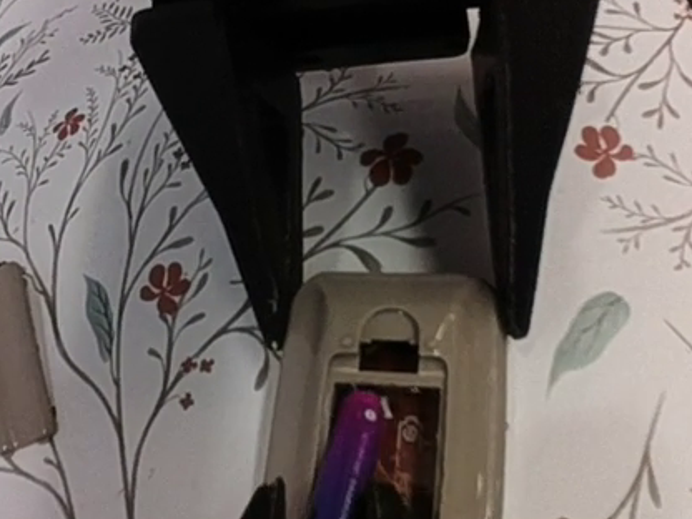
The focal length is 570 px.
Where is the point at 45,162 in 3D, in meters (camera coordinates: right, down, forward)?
(-0.109, -0.034, 0.184)

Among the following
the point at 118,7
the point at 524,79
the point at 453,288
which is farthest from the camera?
the point at 118,7

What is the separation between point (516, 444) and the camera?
12.1 cm

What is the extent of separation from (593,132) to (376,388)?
0.102 meters

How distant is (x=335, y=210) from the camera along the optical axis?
0.156 metres

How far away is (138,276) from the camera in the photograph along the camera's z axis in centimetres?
15.6

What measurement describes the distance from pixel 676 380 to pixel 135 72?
205 mm

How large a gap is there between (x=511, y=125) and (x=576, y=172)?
60 mm

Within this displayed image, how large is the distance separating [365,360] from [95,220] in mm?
104

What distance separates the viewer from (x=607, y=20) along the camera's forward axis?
0.177 meters

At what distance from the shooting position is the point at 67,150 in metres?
0.185

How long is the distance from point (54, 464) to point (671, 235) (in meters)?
0.177

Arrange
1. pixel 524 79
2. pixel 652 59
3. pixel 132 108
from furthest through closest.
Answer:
pixel 132 108 > pixel 652 59 > pixel 524 79

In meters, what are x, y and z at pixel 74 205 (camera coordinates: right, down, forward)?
(-0.090, -0.017, 0.173)

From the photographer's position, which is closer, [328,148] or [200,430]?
[200,430]

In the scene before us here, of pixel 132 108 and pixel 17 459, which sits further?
pixel 132 108

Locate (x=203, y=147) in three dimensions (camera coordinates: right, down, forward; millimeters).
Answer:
(-29, -22, 110)

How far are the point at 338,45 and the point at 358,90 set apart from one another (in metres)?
0.036

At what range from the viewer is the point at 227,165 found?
0.367 feet

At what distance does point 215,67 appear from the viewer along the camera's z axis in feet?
0.337

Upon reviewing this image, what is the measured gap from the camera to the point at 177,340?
0.145 meters

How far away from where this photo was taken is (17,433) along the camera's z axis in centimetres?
13.5
